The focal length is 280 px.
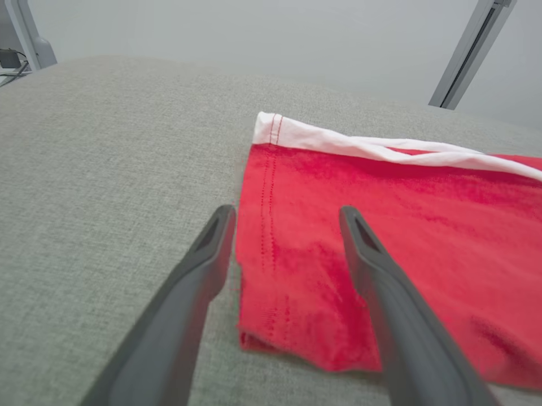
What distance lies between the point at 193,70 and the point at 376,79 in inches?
17.34

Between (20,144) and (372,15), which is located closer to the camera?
(20,144)

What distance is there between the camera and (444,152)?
0.622 ft

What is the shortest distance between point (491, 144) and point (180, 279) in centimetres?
31.1

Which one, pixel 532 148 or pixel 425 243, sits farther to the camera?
pixel 532 148

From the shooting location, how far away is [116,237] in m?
0.153

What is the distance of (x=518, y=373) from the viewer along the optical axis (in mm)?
114

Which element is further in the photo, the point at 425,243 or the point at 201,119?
the point at 201,119

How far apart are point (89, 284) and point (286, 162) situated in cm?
13.5

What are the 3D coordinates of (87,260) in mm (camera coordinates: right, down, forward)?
(-91, 29, 144)

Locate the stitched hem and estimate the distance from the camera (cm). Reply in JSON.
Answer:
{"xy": [266, 225], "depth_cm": 16.4}

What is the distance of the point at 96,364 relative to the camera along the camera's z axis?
4.49 inches

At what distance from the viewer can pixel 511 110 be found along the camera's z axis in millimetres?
570

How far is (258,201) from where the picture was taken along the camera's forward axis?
0.176 m

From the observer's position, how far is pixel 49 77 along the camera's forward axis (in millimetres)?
301

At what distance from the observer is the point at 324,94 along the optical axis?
0.309 metres

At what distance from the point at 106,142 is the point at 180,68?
17.1 cm

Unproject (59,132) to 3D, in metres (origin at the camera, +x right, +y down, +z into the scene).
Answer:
(-0.160, -0.054, 0.217)
